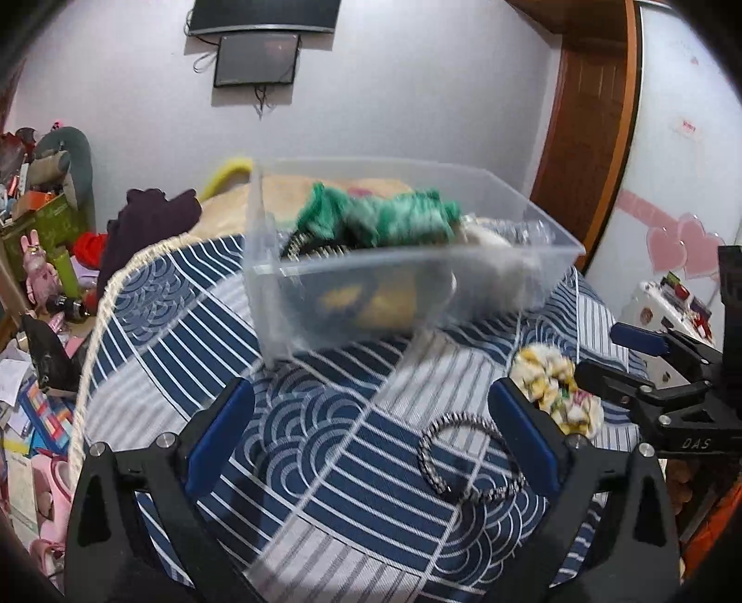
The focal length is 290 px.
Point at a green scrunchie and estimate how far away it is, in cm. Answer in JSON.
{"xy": [385, 218], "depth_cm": 15.4}
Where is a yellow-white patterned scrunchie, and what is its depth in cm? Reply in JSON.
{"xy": [557, 390], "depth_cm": 15.9}
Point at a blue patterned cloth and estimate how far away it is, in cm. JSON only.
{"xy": [325, 441], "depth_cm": 13.8}
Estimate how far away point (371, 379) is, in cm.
16.7
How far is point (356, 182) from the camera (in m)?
0.26
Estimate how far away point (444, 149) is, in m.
1.60
